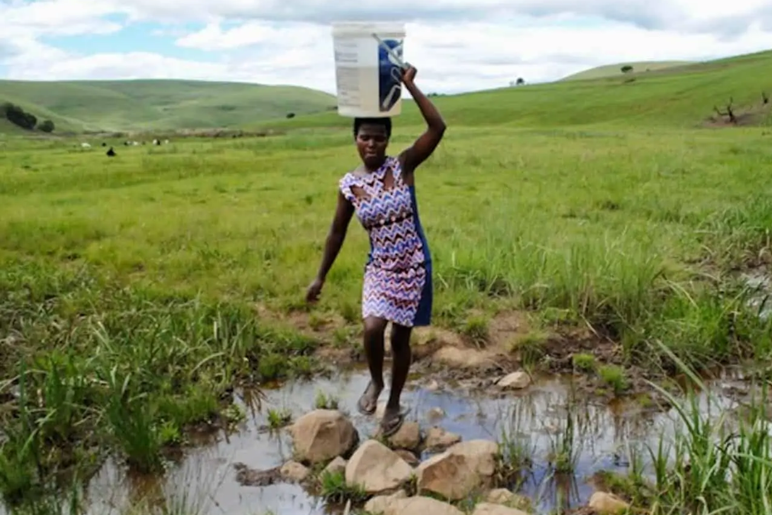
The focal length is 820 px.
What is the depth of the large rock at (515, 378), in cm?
576.2
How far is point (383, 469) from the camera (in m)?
4.246
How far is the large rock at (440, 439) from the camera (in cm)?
489.1
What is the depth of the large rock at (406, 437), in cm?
484.4
